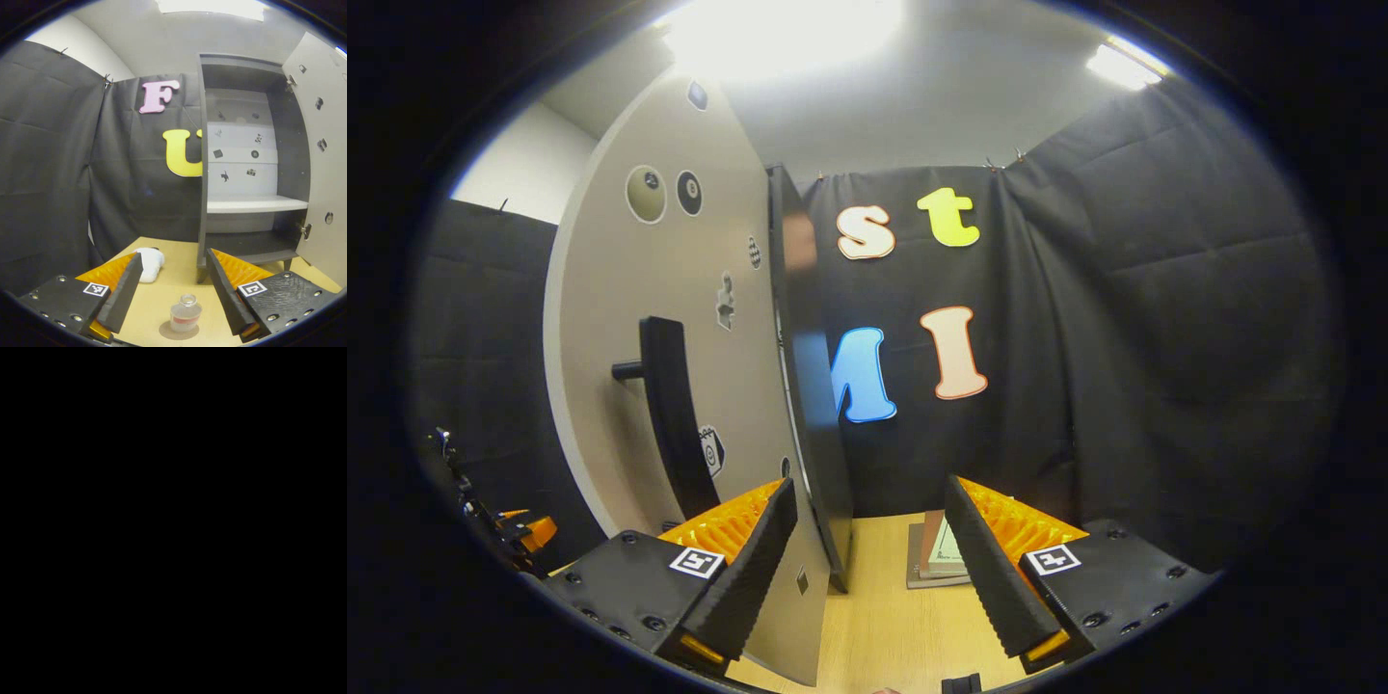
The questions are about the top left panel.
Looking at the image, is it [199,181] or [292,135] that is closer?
[292,135]

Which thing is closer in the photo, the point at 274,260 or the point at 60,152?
the point at 274,260

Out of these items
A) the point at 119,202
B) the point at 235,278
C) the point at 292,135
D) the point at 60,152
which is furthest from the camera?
the point at 119,202

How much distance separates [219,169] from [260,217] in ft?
1.104

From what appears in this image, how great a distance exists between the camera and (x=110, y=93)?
1.146m

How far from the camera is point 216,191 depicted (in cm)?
70.8

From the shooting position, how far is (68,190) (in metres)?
0.831

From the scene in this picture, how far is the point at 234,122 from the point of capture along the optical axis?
710mm

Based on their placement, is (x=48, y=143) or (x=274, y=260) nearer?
(x=274, y=260)

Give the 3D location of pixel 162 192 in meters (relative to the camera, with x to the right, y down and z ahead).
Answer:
(-0.068, 0.136, 0.960)

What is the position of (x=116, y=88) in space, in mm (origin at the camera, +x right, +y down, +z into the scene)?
(-528, -902, 1153)

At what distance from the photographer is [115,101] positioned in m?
1.127

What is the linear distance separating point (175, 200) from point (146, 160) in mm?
342

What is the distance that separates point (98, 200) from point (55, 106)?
0.826 metres

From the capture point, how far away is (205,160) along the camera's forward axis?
0.403m

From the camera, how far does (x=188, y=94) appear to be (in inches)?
40.00

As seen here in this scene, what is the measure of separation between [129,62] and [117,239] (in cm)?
335.8

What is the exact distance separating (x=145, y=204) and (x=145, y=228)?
0.193 meters

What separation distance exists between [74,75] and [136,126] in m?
0.757

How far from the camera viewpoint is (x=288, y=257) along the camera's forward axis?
32.9 centimetres

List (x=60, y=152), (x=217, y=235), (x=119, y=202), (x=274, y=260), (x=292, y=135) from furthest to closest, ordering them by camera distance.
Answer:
(x=119, y=202), (x=60, y=152), (x=217, y=235), (x=292, y=135), (x=274, y=260)

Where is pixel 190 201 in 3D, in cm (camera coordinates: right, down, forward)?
(10.7, 19.2, 92.0)

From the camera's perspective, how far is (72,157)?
87.9cm
